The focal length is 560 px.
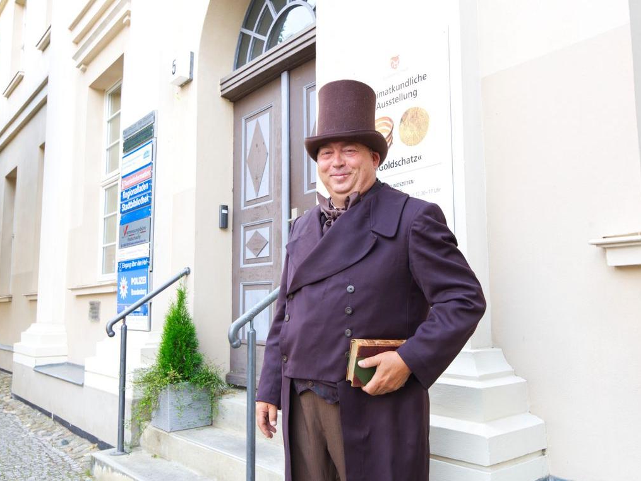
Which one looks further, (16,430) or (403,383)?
(16,430)

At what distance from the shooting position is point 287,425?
6.01ft

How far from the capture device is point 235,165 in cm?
491

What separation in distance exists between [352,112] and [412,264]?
55 centimetres

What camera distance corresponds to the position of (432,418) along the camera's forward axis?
2.35 m

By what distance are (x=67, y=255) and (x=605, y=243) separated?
251 inches

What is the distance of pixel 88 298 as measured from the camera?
653 centimetres

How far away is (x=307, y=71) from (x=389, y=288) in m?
2.88

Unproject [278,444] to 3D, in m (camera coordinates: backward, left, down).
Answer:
(-3.43, 0.25, 1.24)

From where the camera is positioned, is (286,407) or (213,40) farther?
(213,40)

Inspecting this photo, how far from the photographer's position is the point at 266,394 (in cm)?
202

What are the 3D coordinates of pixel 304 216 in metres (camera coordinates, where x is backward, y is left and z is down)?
(-2.07, 0.06, -0.09)

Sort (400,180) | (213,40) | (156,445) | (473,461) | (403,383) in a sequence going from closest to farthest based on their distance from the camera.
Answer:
(403,383)
(473,461)
(400,180)
(156,445)
(213,40)

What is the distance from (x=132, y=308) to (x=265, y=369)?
2493mm

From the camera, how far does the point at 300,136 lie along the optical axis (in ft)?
13.8

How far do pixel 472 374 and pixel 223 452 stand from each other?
70.6 inches

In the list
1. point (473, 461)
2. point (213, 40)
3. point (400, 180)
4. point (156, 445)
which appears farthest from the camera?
point (213, 40)

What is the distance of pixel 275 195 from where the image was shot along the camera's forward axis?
172 inches

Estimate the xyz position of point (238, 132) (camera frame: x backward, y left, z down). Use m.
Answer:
(-4.93, 0.72, -0.94)

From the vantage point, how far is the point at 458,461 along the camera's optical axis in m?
2.19

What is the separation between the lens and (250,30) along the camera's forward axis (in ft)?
16.5

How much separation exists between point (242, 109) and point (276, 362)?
131 inches
